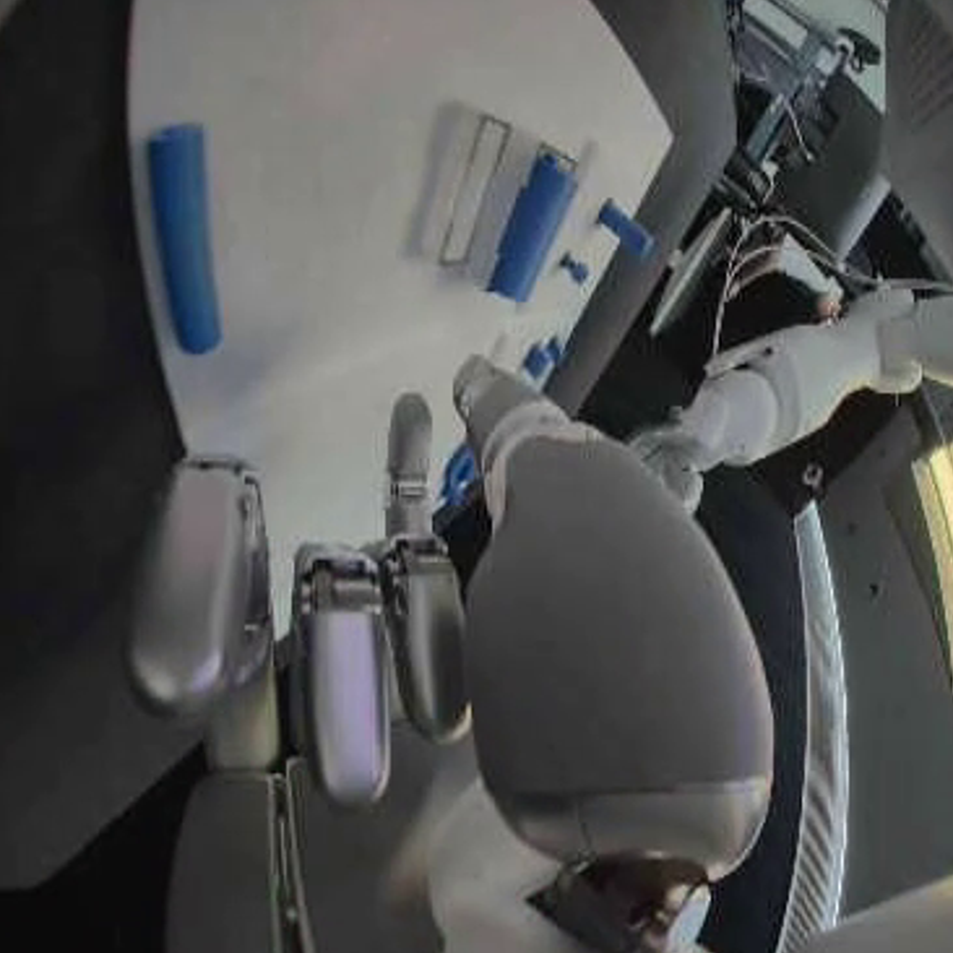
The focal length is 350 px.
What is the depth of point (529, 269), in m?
0.158
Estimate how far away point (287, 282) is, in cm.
10.5
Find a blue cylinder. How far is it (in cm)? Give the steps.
Pixel: (537, 217)
Opposite edges: (502, 295), (561, 161)
Size in pixels = √((561 - 502)² + (295 - 161)²) = 146 px
Physical size ≈ 6.0 cm
Depth = focal length · physical size / size in pixels = 350 · 6.0 / 146 = 14.4 cm
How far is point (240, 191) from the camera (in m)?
0.072
